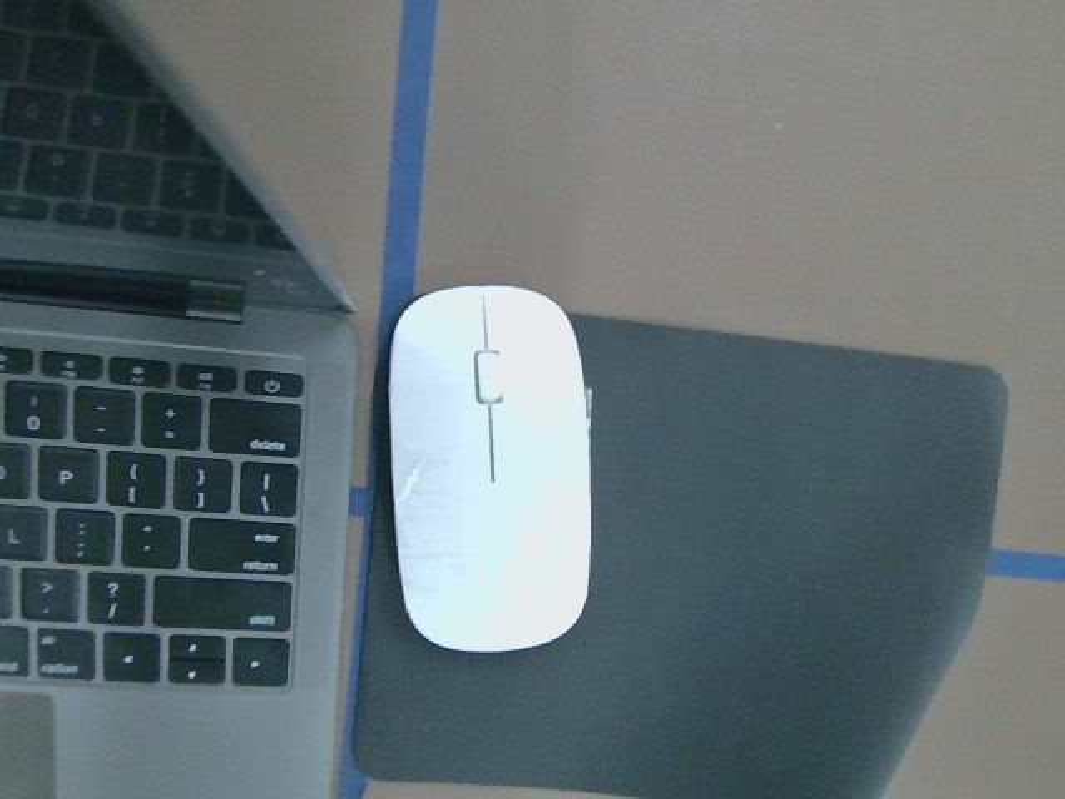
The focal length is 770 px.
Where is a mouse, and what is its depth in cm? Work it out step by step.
Location: (490, 445)
Edges: (484, 287), (497, 651)
Size in pixels = sqrt((497 - 484)**2 + (651 - 287)**2) = 364 px
Actual size ~ 11.6 cm
Depth = focal length * actual size / size in pixels = 770 * 11.6 / 364 = 24.5 cm
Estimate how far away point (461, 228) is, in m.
0.231
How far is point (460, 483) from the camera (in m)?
0.240
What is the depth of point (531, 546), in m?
0.245
